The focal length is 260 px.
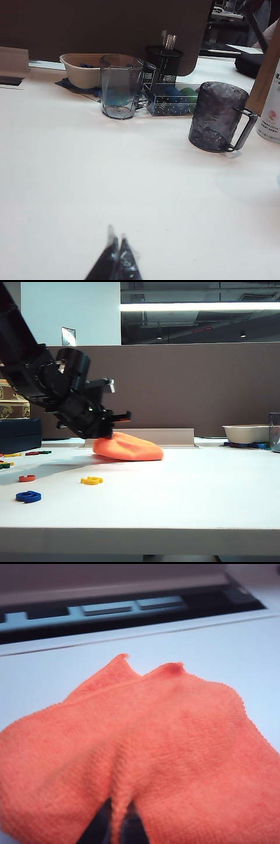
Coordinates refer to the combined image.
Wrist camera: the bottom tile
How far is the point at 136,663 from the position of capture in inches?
8.93

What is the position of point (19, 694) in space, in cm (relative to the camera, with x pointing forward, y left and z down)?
(19.7, 8.8, -0.7)

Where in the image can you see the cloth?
[151, 751]

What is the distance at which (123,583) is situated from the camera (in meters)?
0.309

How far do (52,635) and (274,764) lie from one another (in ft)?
0.677

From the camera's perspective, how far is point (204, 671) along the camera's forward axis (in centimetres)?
22.7

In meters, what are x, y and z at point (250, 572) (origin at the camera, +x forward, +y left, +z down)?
(0.352, -0.148, -0.174)

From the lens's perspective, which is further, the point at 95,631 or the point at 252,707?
the point at 95,631

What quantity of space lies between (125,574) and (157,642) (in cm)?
11.2

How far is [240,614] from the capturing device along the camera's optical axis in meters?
0.286

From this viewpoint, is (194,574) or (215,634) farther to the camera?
(194,574)

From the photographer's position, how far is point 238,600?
30.4cm

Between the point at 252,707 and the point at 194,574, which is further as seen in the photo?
the point at 194,574

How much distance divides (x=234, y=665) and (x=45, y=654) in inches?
6.45

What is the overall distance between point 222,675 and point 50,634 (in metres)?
0.158

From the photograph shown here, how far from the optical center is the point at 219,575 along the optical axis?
0.338 meters

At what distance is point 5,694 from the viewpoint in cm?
19.6

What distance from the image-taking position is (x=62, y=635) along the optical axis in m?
0.244
